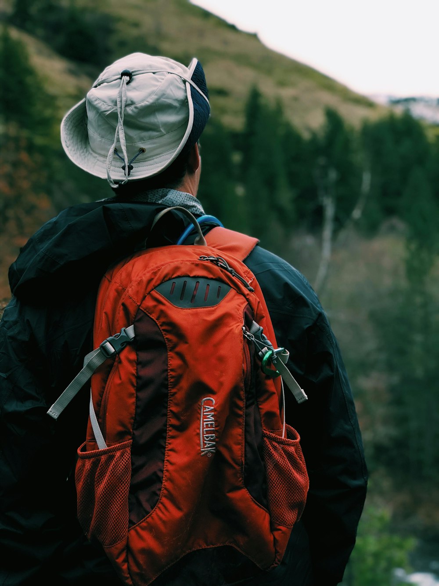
Is the width of the white bucket hat above 20 cm?

yes

How wide does the hand have to open to take the blue hydration tube?

1 cm, roughly.

Find the depth of the white bucket hat.

The depth is 166 cm.

What is the depth value of the blue hydration tube?

Somewhere near 174 cm.

What depth would a depth sensor at the camera report for the jacket hood?

159 cm, roughly.

